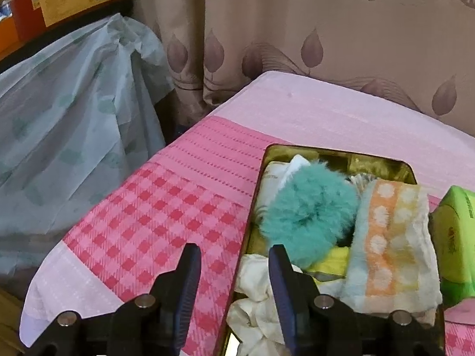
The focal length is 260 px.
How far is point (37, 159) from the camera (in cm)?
54.0
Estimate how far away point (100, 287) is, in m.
0.229
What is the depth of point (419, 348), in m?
0.049
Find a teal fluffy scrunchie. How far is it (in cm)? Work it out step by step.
Position in the image: (313, 212)
Endpoints: (280, 189), (340, 238)
Size in the image = √((340 − 280)² + (238 − 189)²) = 77 px
True size ≈ 6.2 cm
Depth = focal length × true size ÷ size in the image = 260 × 6.2 ÷ 77 = 20.9 cm
